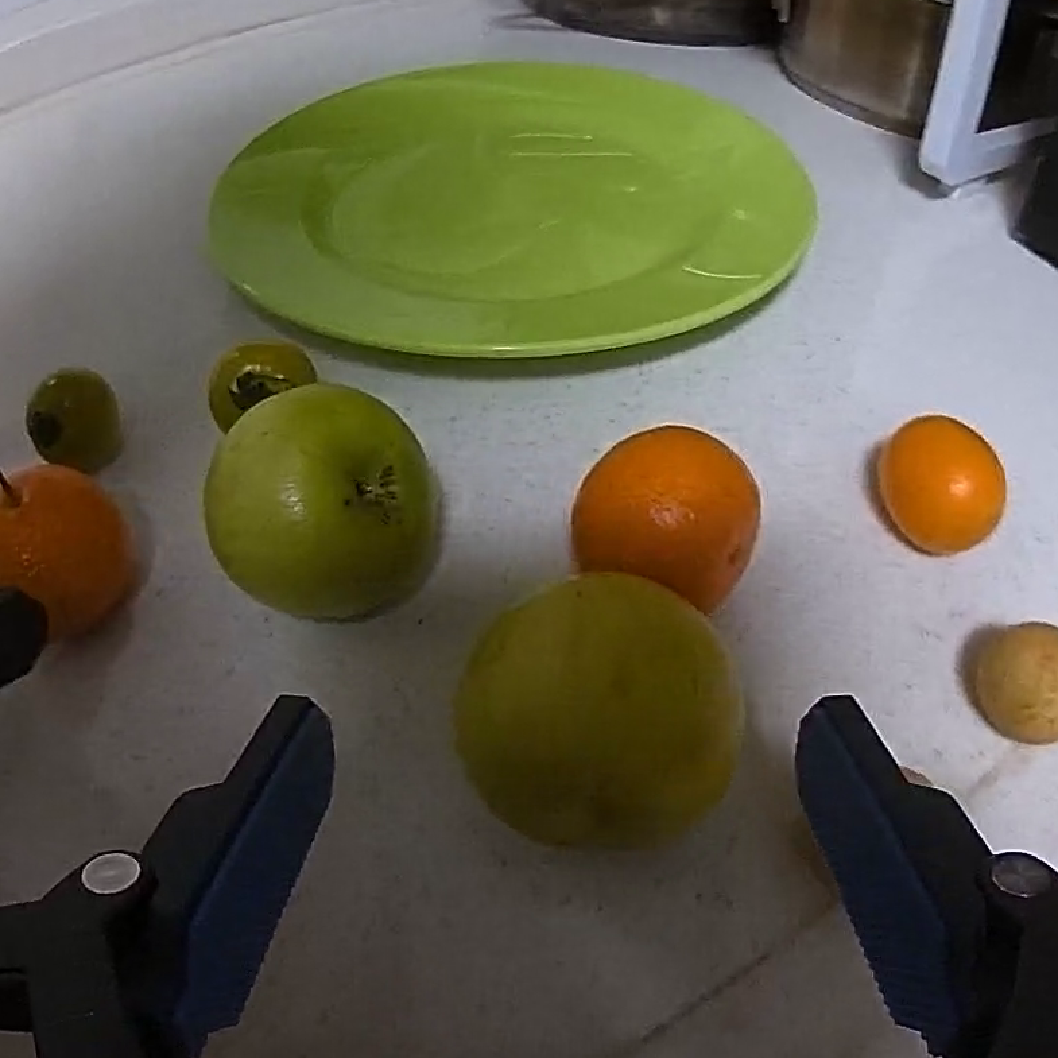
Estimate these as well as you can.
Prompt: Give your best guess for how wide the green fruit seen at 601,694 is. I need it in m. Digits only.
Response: 0.05

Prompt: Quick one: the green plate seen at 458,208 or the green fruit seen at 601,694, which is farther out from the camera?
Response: green plate

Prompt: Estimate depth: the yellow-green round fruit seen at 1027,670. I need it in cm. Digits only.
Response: 15

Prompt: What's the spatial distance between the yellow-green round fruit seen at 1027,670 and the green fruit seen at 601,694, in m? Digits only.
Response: 0.10

